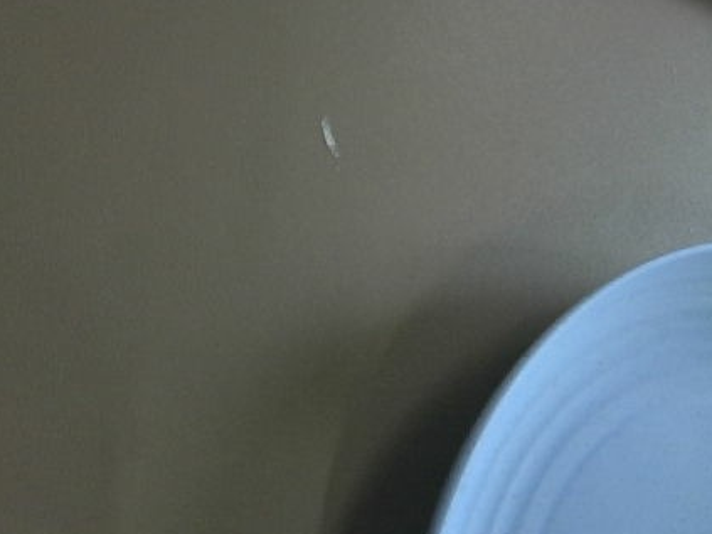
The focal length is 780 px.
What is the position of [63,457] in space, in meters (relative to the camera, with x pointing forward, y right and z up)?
(0.182, -0.066, -0.043)

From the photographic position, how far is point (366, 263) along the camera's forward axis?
0.695ft

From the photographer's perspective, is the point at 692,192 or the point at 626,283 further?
the point at 692,192

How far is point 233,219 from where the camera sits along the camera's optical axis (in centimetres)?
20.1

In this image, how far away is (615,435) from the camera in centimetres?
22.6

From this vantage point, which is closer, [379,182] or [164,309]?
[164,309]

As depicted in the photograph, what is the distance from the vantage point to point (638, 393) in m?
0.229

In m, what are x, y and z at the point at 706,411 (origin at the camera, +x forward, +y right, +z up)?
(0.240, 0.109, -0.045)

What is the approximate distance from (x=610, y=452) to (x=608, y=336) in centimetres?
3.6

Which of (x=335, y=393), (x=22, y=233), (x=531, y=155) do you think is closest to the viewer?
(x=22, y=233)

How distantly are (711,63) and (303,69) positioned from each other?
14.8cm

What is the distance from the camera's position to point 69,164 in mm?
189

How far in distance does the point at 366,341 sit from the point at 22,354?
3.25 inches

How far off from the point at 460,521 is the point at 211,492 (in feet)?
0.197

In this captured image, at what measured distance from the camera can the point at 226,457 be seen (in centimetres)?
19.4

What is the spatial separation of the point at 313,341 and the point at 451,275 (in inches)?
1.74

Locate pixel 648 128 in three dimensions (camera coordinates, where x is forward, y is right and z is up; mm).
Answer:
(251, 96, 45)

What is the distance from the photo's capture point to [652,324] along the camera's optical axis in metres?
0.224

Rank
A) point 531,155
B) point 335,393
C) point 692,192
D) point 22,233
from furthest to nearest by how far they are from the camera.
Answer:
point 692,192
point 531,155
point 335,393
point 22,233

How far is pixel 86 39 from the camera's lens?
194 mm

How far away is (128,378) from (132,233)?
3.4 centimetres

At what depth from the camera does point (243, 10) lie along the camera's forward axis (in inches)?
8.19
